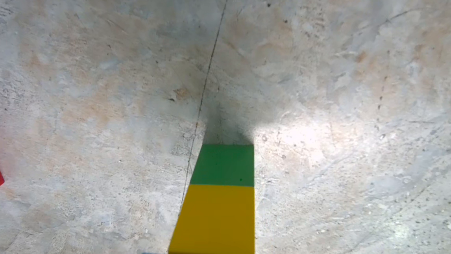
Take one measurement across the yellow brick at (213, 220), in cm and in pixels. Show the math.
Physical span ~ 3.0 cm
Edge pixels: (179, 218), (253, 224)
Span in pixels = sqrt((253 - 179)**2 + (224 - 218)**2) = 74 px
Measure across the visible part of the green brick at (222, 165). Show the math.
Physical span ~ 3.0 cm
Edge pixels: (195, 165), (253, 166)
Span in pixels = sqrt((253 - 195)**2 + (166 - 165)**2) = 58 px
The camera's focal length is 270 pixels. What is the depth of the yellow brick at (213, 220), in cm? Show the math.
Distance = focal length * physical span / span in pixels = 270 * 3.0 / 74 = 10.9 cm
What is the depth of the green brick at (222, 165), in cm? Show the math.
Distance = focal length * physical span / span in pixels = 270 * 3.0 / 58 = 14.0 cm
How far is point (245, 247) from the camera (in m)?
0.095
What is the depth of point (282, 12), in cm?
12.3
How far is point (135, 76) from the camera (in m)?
0.144
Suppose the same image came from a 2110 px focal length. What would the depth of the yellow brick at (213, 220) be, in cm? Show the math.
Distance = focal length * physical span / span in pixels = 2110 * 3.0 / 74 = 85.5 cm
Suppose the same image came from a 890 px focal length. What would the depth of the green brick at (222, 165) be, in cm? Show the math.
Distance = focal length * physical span / span in pixels = 890 * 3.0 / 58 = 46.0 cm
